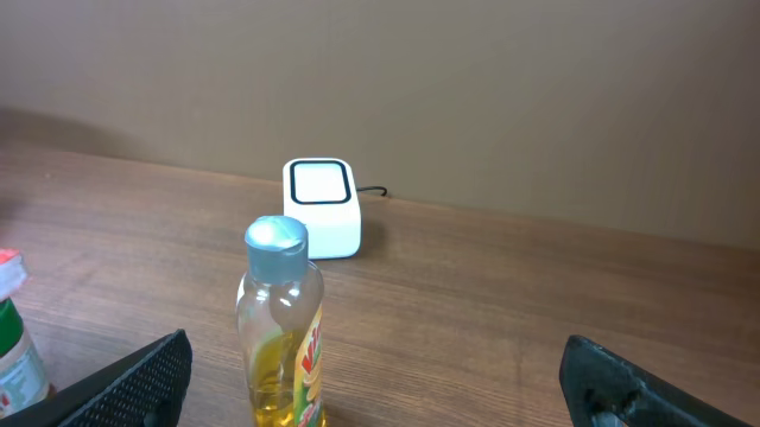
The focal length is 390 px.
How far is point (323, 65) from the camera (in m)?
0.582
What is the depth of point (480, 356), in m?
0.339
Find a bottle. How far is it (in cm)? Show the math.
Position in the image: (280, 301)
Opposite edges: (238, 322), (320, 321)
Size in pixels = sqrt((320 - 238)**2 + (322 - 321)**2) = 82 px
Actual size ~ 4.2 cm
Depth = focal length * actual size / size in pixels = 390 * 4.2 / 82 = 20.0 cm
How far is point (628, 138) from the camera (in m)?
0.531
